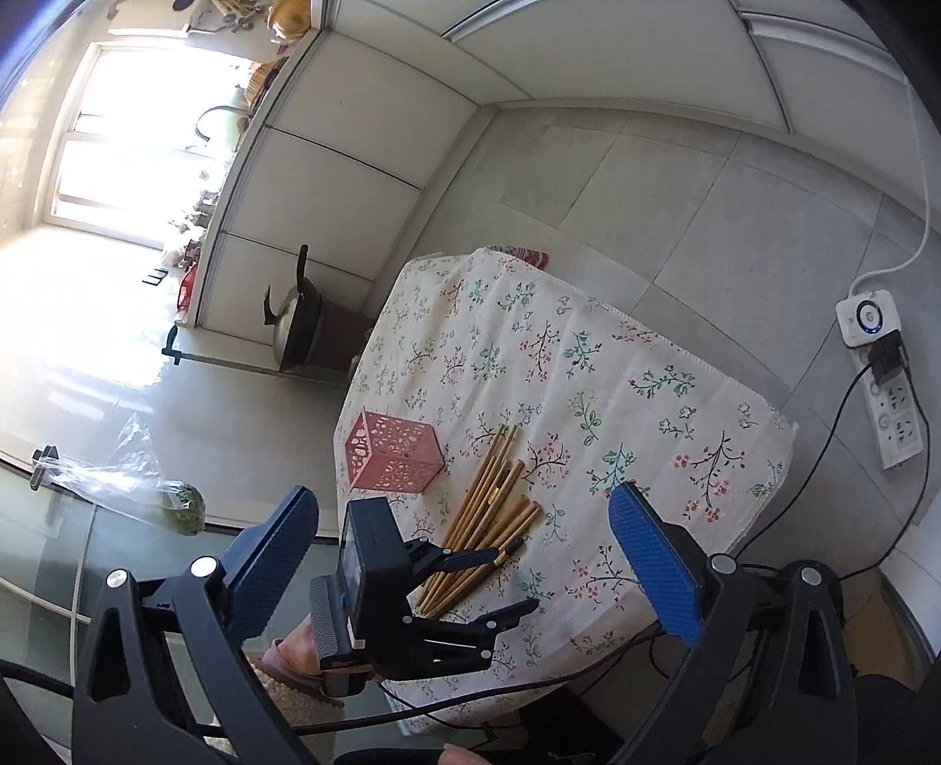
Before I pick it up, is the small pink lattice holder at pixel x=390, y=452 wider than 70 millimeters?

yes

